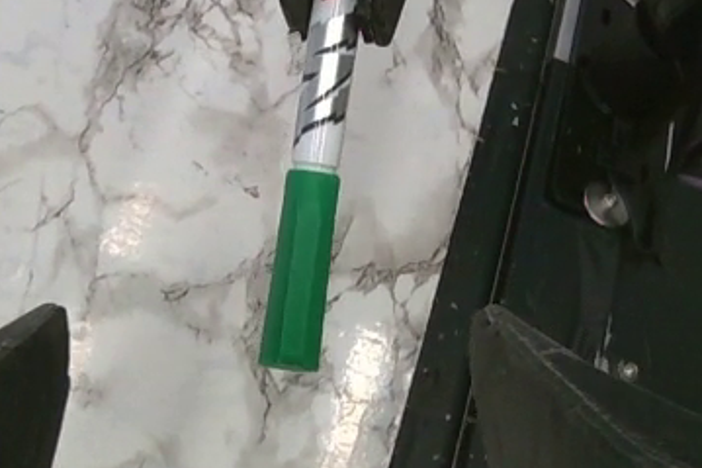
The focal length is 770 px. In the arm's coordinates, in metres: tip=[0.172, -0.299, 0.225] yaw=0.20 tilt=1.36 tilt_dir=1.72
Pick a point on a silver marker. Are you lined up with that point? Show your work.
Silver marker: pixel (329, 44)
Going straight down, the gripper lands at: (271, 325)
Gap right in the picture ≈ 0.005 m
Gap up in the picture ≈ 0.048 m
Picture right, in the arm's axes = (cos(yaw), sin(yaw)) = (cos(0.20), sin(0.20)) = (0.980, 0.199)
Picture up, in the arm's axes = (-sin(yaw), cos(yaw)) = (-0.199, 0.980)
Move = gap right · picture right + gap up · picture up = 0.005 · (0.980, 0.199) + 0.048 · (-0.199, 0.980) = (-0.005, 0.048) m
New position = tip + move = (0.172, -0.299) + (-0.005, 0.048) = (0.167, -0.251) m
Distance to move = √((-0.005)² + 0.048²) = 0.048 m
Lined up (within 0.02 m)? 0.048 ≥ 0.02, so no
